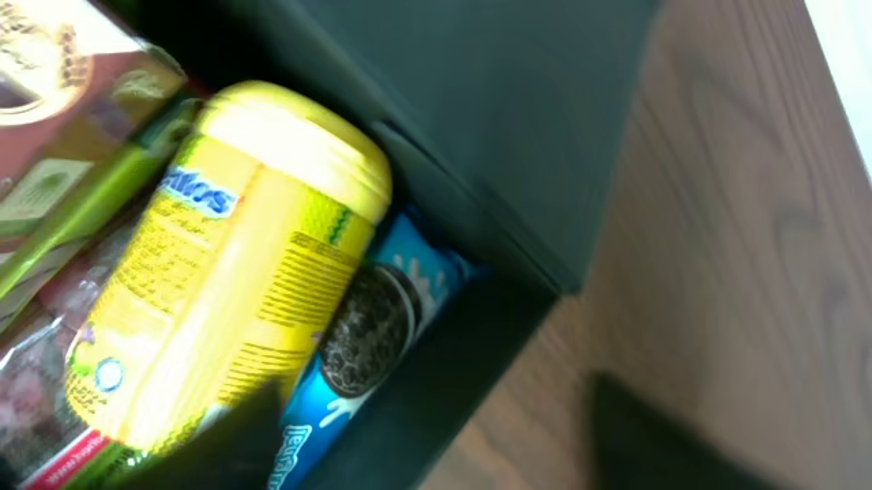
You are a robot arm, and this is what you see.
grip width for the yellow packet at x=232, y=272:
2.0 in
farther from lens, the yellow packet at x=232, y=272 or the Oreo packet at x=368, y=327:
the Oreo packet
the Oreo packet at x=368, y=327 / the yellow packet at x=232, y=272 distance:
2.3 in
